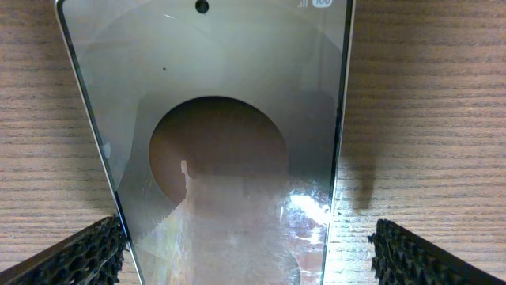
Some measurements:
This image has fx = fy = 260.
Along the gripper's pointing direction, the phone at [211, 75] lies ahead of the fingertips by 1.0 cm.
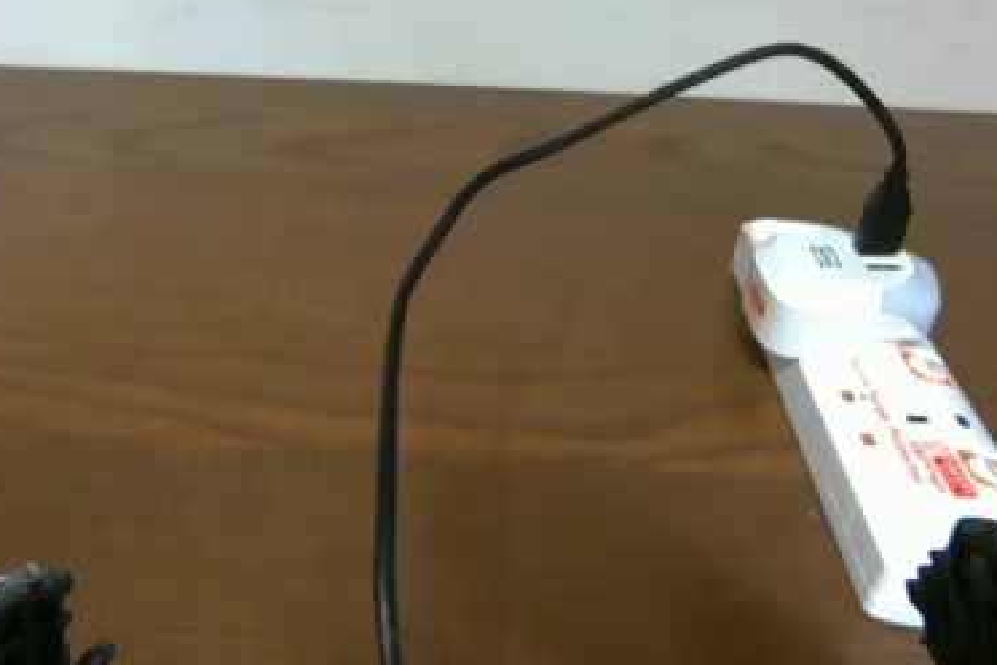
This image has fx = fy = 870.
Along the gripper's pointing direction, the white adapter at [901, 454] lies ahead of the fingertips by 16.8 cm.
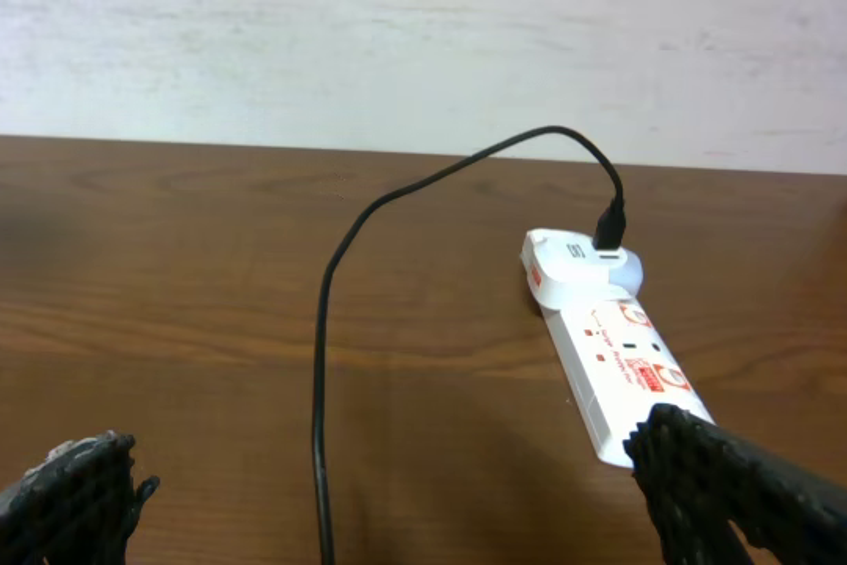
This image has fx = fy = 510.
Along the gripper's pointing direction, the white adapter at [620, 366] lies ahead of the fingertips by 16.8 cm.
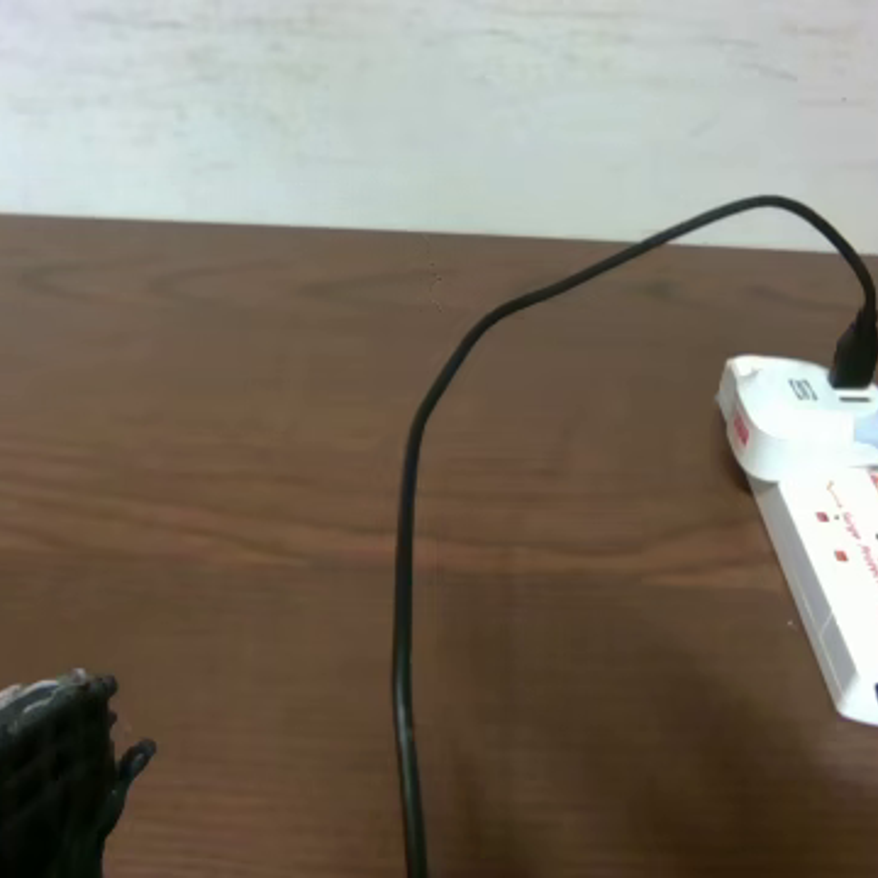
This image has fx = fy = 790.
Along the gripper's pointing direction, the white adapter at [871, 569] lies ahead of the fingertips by 16.8 cm.
